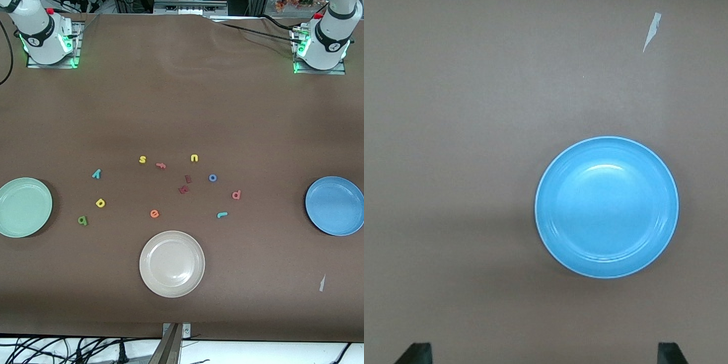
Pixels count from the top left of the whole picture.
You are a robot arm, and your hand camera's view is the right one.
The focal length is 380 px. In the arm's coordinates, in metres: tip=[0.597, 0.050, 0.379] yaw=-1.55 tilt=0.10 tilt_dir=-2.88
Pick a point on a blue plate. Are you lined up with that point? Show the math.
Blue plate: at (607, 207)
Spot straight below the gripper: (556, 203)
Error right in the picture ≈ 0.071 m
Error up in the picture ≈ -0.008 m
Picture right, in the arm's axes = (cos(yaw), sin(yaw)) = (cos(-1.55), sin(-1.55)) = (0.021, -1.000)
Picture up, in the arm's axes = (-sin(yaw), cos(yaw)) = (1.000, 0.021)
Move = error right × picture right + error up × picture up = 0.071 × (0.021, -1.000) + (-0.008) × (1.000, 0.021) = (-0.007, -0.071) m
New position = tip + move = (0.597, 0.050) + (-0.007, -0.071) = (0.590, -0.021) m
Distance to move = √((-0.007)² + (-0.071)²) = 0.071 m
Lined up (within 0.02 m)? 0.071 ≥ 0.02, so no
